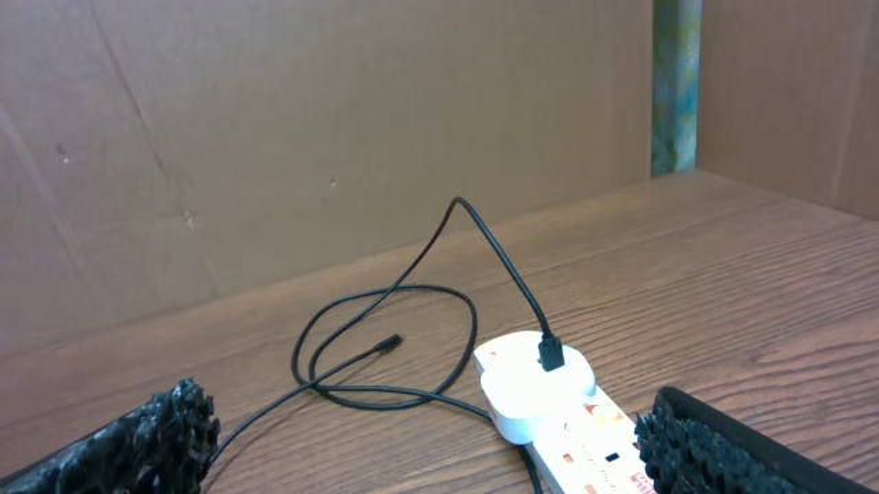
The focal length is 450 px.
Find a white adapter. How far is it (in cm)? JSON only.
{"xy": [556, 416], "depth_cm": 26.9}
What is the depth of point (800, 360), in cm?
31.5
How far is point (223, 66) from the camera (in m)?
0.517
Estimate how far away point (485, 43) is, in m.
0.562
